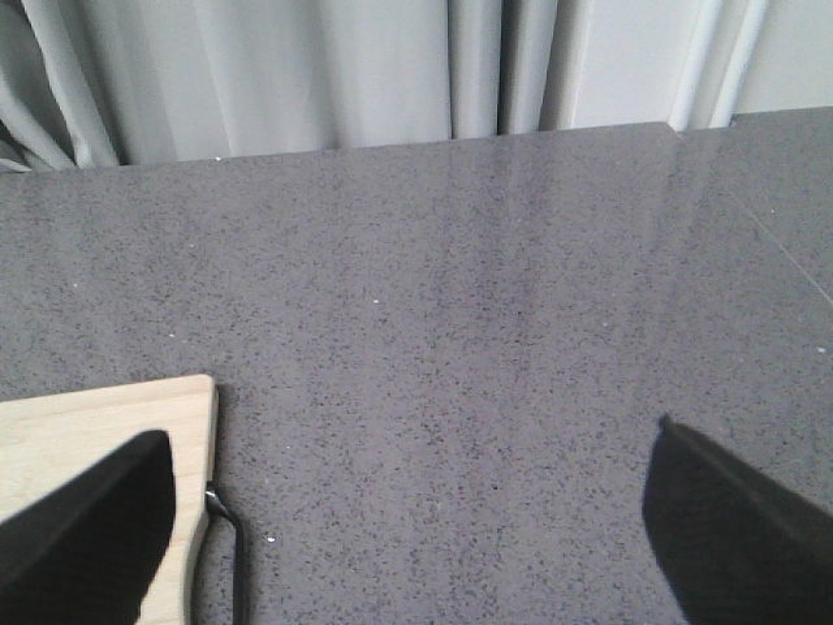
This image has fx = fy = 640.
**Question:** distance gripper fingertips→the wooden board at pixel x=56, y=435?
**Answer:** 0.356 metres

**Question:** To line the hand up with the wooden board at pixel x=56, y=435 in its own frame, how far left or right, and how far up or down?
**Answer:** 0.219 metres to the left, then 0.144 metres down

